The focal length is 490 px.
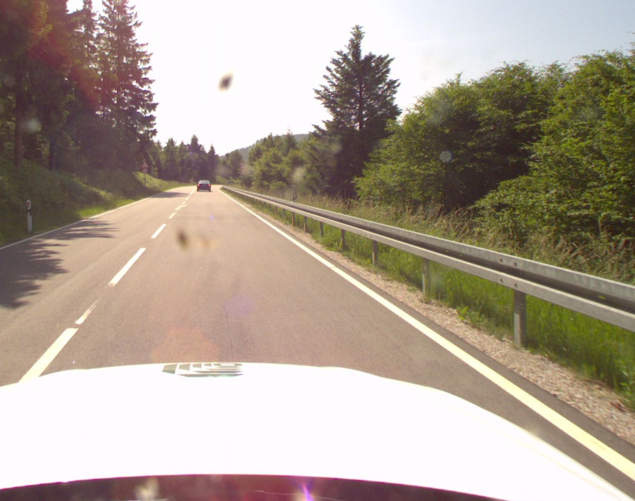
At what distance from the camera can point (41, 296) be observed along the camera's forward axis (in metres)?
5.90

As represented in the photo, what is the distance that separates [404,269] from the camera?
839 cm

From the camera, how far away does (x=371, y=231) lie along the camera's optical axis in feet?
29.7

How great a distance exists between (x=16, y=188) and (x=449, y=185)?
18045 mm

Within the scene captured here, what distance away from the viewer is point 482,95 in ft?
73.0

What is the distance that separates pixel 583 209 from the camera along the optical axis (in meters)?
15.6

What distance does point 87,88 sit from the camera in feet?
125

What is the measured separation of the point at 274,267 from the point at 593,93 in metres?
9.60

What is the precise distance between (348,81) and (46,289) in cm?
3091

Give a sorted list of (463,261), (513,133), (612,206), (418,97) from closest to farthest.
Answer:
1. (463,261)
2. (612,206)
3. (513,133)
4. (418,97)

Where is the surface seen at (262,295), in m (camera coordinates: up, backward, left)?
(-0.57, -6.53, 0.75)

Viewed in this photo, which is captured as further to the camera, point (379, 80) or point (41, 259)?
point (379, 80)

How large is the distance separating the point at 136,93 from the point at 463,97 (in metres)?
50.5

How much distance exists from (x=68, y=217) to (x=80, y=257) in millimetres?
10730

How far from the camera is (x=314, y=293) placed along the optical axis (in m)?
6.79

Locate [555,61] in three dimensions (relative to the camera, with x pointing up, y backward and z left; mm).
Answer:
(7086, -20307, -8636)

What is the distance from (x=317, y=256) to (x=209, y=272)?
2.62 metres

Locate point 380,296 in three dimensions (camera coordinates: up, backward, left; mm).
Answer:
(-544, -6707, -720)

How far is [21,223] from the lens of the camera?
14.6 meters

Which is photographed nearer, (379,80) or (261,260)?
(261,260)

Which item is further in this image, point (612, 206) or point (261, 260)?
point (612, 206)

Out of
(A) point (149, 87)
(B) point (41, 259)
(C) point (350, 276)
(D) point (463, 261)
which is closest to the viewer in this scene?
(D) point (463, 261)

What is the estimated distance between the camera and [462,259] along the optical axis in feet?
20.1
